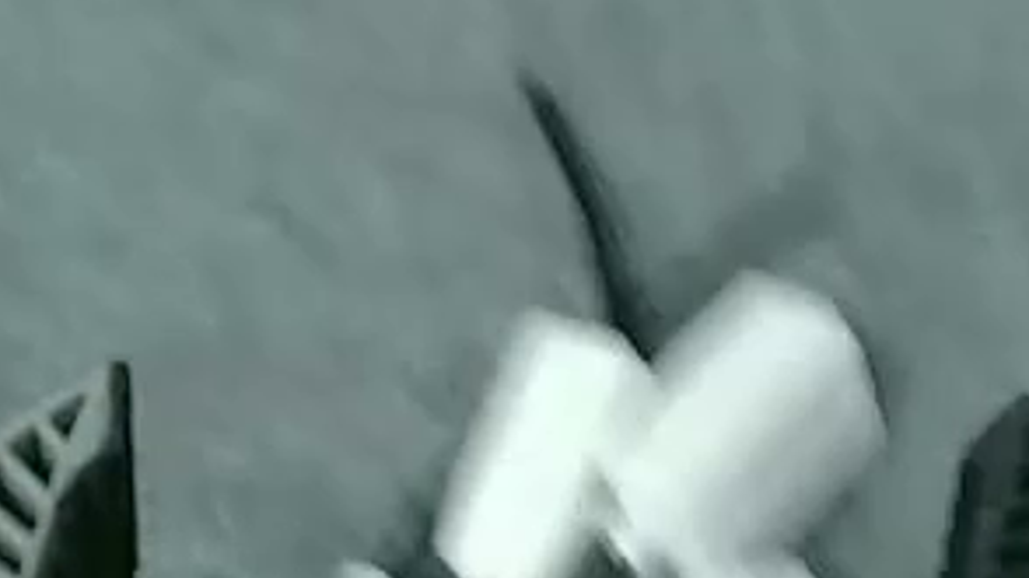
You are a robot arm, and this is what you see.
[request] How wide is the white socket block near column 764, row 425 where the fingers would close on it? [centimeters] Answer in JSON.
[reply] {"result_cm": 3.7}
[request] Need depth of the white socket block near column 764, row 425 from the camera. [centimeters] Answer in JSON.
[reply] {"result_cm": 26.9}
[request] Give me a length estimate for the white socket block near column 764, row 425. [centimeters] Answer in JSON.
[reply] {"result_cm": 5.8}
